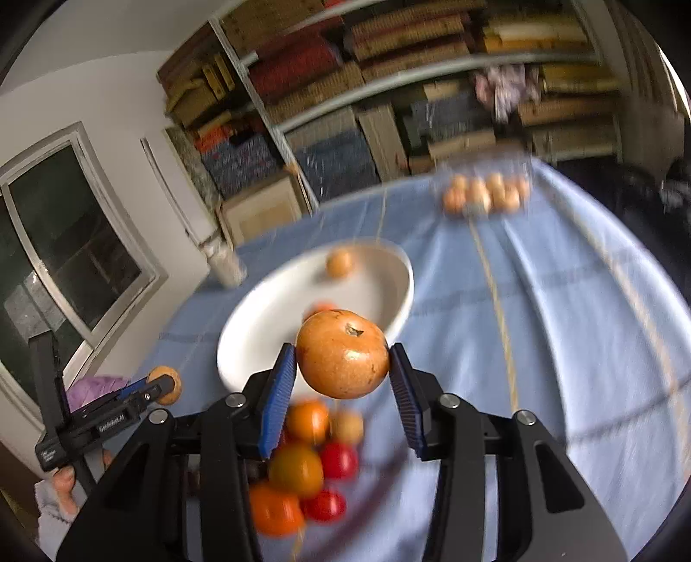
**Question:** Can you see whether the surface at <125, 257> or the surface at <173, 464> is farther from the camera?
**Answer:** I think the surface at <125, 257>.

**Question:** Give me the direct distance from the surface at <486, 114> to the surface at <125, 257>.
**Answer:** approx 201.6 cm

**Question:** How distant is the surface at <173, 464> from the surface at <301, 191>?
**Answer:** Close to 141.4 cm.

